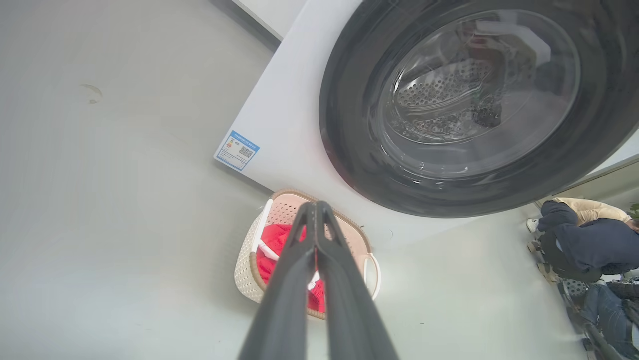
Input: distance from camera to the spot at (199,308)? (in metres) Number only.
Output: 0.468
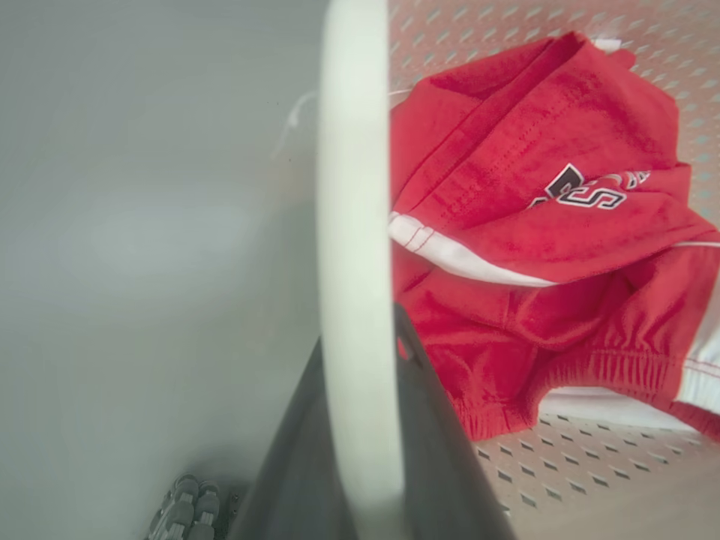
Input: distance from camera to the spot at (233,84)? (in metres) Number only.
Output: 0.205
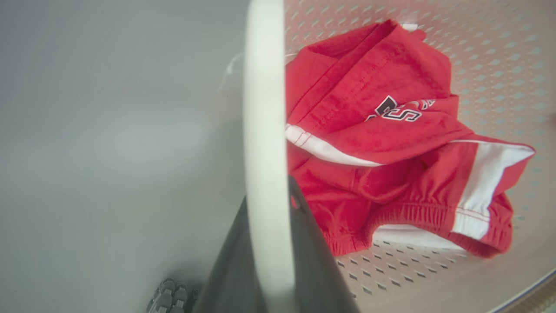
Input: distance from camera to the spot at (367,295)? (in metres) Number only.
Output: 0.160
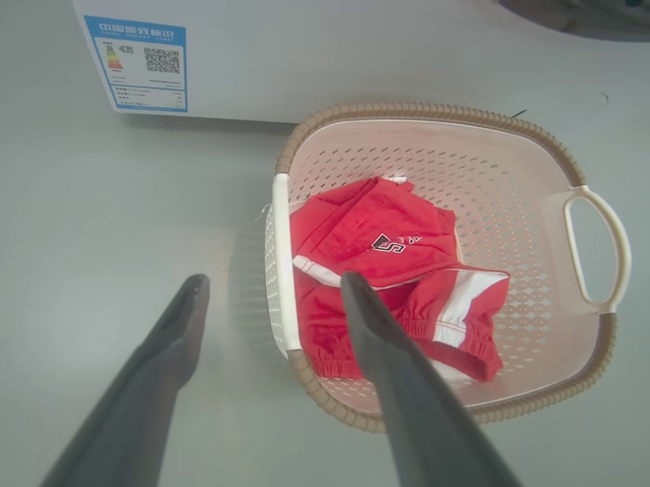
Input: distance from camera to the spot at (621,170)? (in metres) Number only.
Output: 0.626
